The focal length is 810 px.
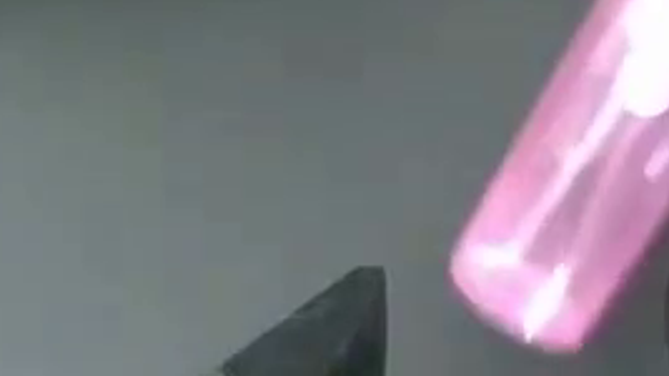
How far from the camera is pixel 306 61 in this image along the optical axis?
15.3 centimetres

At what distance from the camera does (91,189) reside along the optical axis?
18.3 cm

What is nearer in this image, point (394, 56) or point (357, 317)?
point (357, 317)

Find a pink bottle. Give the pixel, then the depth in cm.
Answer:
(647, 101), 10.7 cm

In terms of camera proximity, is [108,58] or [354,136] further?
[108,58]

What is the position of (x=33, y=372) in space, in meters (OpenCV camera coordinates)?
(-0.067, 0.041, 0.195)

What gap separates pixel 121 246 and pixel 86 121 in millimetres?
28

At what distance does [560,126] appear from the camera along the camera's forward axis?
11.5 centimetres

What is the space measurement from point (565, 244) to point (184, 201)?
0.279ft

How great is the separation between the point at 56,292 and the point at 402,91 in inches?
3.75

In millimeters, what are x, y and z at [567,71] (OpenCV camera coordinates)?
(35, -18, 118)

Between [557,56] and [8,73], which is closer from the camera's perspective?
[557,56]

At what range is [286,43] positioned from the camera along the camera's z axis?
15.5 centimetres

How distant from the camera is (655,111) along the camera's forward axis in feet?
0.35

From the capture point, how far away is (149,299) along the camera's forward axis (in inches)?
6.96

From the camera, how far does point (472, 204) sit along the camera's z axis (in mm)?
138

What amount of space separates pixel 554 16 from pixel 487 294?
4.7 cm

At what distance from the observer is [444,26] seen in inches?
5.45
